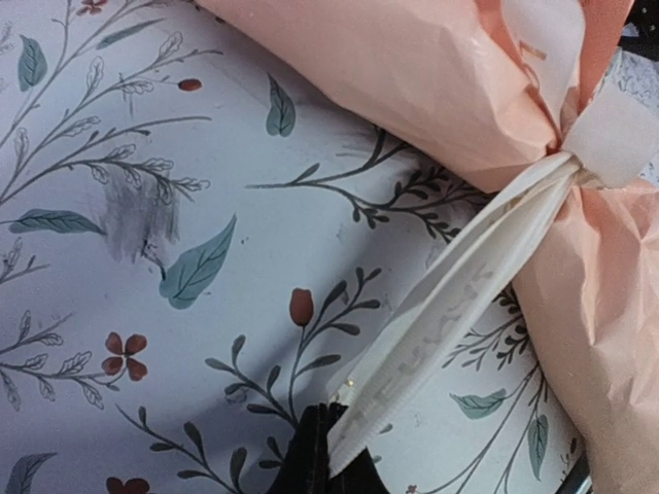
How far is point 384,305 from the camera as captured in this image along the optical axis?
11.1 centimetres

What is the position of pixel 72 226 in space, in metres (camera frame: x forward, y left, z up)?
(0.087, 0.076, 0.005)

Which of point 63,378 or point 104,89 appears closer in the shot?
point 63,378

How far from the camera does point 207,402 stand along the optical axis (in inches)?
3.48

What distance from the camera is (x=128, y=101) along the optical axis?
0.328 feet

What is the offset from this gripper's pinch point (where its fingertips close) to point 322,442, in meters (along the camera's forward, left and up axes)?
(-0.020, 0.001, 0.005)

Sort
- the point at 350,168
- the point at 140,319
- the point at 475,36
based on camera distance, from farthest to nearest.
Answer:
the point at 350,168
the point at 140,319
the point at 475,36

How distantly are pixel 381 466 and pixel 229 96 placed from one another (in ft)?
0.44

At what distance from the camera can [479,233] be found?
0.08 m

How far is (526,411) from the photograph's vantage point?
0.12 m

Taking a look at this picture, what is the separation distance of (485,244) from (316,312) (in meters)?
0.05

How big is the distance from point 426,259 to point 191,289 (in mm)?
78

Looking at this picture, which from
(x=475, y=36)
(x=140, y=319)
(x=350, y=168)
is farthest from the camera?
(x=350, y=168)

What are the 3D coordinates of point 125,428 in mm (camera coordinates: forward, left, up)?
(79, 57, -53)

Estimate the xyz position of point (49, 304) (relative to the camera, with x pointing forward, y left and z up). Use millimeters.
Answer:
(80, 81, -18)

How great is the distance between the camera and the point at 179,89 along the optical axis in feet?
0.35

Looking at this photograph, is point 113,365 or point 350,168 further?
point 350,168

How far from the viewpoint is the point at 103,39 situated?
10.1cm

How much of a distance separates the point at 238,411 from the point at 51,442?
61 millimetres

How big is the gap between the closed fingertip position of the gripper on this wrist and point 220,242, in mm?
61

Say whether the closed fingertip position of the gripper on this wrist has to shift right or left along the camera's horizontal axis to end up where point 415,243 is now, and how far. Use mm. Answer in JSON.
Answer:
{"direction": "right", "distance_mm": 31}

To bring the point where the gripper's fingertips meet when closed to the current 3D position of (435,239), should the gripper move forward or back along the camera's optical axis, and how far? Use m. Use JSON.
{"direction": "forward", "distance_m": 0.029}

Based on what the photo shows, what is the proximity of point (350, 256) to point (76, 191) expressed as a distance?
90 mm

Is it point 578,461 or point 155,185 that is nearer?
point 155,185

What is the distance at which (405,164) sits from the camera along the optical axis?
126 millimetres

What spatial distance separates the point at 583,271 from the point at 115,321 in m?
0.13

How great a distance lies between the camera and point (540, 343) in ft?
0.36
